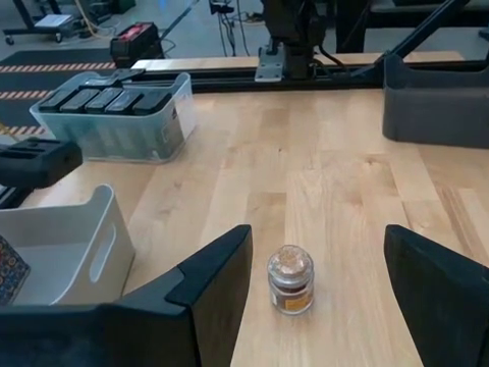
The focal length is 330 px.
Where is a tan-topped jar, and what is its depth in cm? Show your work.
Pixel: (291, 280)
Edges: (268, 279), (313, 279)
Apparent span = 313 - 268 = 45 px
Actual span ≈ 3.7 cm
Depth = focal length · actual span / apparent span = 330 · 3.7 / 45 = 27.1 cm
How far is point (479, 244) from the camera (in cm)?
34.6
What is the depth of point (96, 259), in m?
0.31
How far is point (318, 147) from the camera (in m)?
0.49
